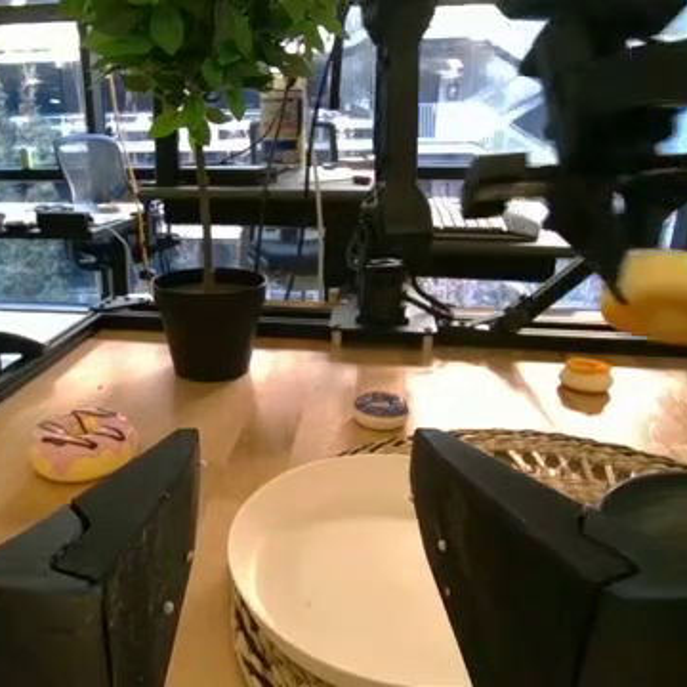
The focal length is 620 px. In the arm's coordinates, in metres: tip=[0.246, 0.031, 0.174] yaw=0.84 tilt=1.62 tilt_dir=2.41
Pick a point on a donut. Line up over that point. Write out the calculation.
Donut: at (680, 302)
Spot straight below the gripper: below the image
Offset right in the image ~ 0.226 m
Offset up in the image ~ 0.236 m
Image right, in the arm's axes = (cos(yaw), sin(yaw)) = (cos(0.84), sin(0.84)) = (0.667, 0.745)
Image up, in the arm's axes = (-sin(yaw), cos(yaw)) = (-0.745, 0.667)
Move = offset right * image right + offset up * image up = 0.226 * (0.667, 0.745) + 0.236 * (-0.745, 0.667) = (-0.025, 0.326) m
New position = tip + move = (0.246, 0.031) + (-0.025, 0.326) = (0.221, 0.357) m
Distance to move = sqrt((-0.025)**2 + 0.326**2) = 0.327 m
Already lined up (within 0.02 m)? 0.327 >= 0.02, so no
